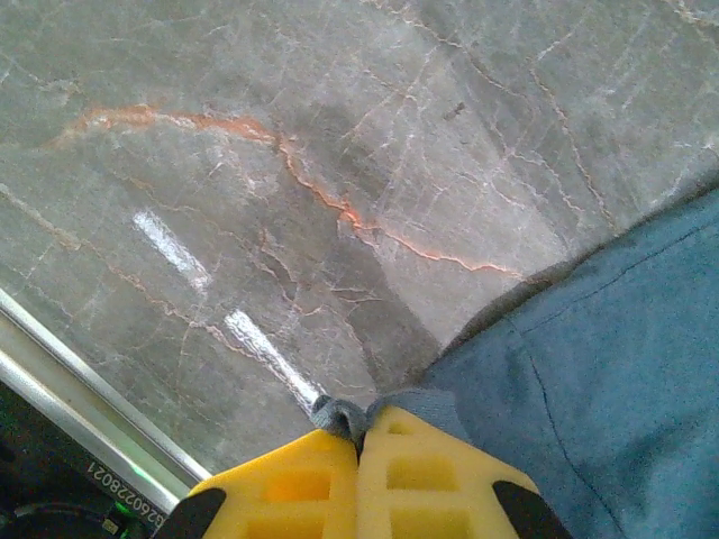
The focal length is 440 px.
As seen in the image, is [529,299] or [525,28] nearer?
[525,28]

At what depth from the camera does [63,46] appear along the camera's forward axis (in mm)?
148

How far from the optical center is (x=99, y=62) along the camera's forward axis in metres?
0.15

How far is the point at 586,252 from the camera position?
0.605ft

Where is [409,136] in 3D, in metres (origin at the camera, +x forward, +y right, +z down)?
(0.165, 0.021, -0.050)

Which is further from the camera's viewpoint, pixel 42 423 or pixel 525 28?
pixel 42 423

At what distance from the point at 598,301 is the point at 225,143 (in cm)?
16.5

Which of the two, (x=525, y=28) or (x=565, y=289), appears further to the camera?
(x=565, y=289)

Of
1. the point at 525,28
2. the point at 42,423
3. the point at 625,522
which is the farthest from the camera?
the point at 625,522

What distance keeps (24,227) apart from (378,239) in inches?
5.23

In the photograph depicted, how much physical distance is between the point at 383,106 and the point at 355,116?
0.01 meters

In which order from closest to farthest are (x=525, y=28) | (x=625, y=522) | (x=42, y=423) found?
1. (x=525, y=28)
2. (x=42, y=423)
3. (x=625, y=522)

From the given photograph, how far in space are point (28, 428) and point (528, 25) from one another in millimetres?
251

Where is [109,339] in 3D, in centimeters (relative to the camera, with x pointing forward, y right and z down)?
(17.8, -9.9, 2.8)

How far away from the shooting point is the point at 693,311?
0.635ft

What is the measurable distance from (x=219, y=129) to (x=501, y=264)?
12.2cm

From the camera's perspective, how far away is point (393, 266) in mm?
179

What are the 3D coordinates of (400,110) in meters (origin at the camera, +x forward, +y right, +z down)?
(0.162, 0.017, -0.059)

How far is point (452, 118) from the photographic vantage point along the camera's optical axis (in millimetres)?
165

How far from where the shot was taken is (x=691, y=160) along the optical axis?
17.7 centimetres

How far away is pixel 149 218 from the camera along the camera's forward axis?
166mm

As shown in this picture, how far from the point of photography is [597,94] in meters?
0.17

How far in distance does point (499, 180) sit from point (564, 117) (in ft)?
0.11
